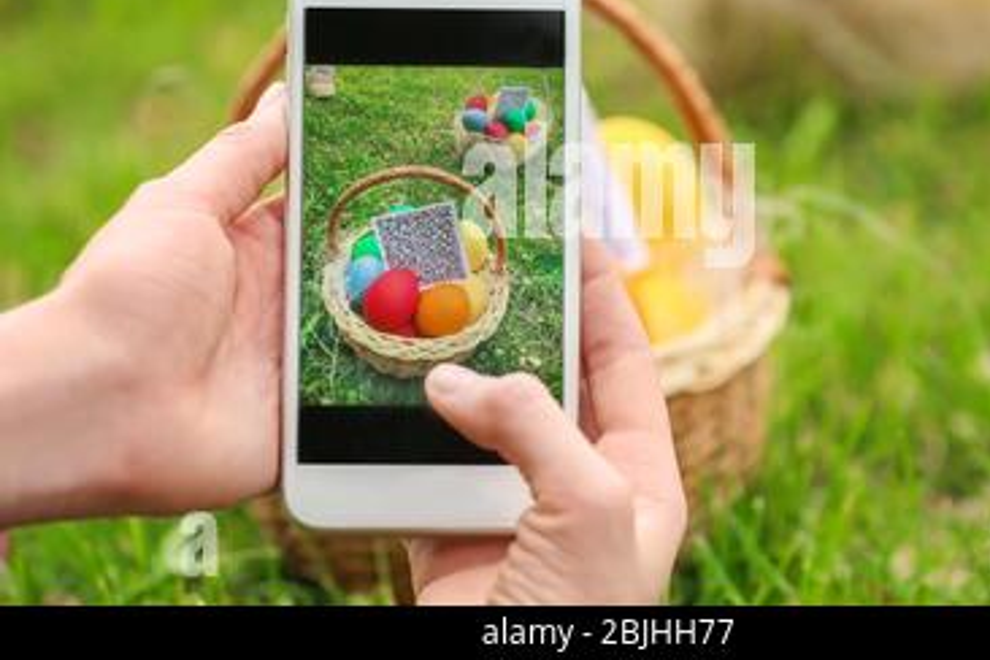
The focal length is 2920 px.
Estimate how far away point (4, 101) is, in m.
1.287
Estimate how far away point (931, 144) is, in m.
1.232
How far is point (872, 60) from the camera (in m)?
1.267
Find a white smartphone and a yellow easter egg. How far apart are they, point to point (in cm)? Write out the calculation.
White smartphone: at (423, 223), depth ≈ 78.2 cm
Yellow easter egg: at (653, 177), depth ≈ 94.9 cm
Gap in the image plane ≈ 6.6 cm
Depth gap = 94.9 − 78.2 = 16.7 cm
Total distance = √(gap in the image plane² + depth gap²) = √(6.6² + 16.7²) = 18.0 cm
